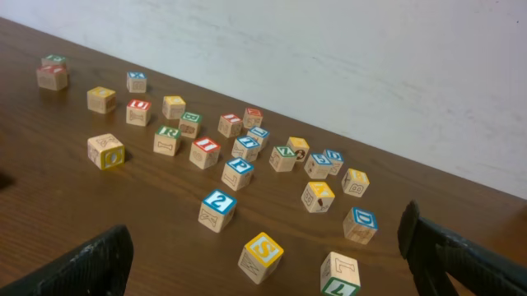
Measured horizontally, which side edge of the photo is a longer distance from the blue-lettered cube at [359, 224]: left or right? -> left
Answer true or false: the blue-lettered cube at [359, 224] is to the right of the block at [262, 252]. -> true
